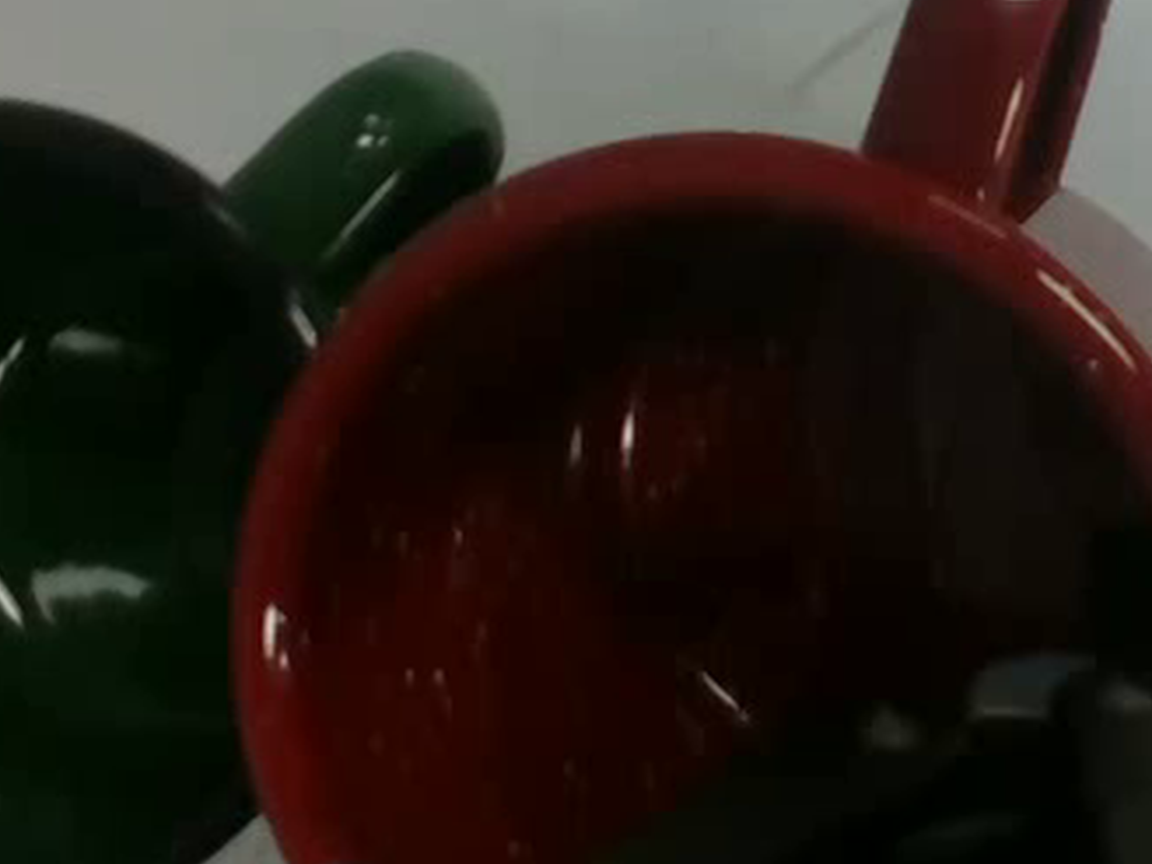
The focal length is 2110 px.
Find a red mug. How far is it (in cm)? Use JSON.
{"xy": [716, 435], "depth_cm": 21.9}
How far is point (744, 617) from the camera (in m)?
0.221
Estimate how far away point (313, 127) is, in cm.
25.1
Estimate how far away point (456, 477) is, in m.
0.201
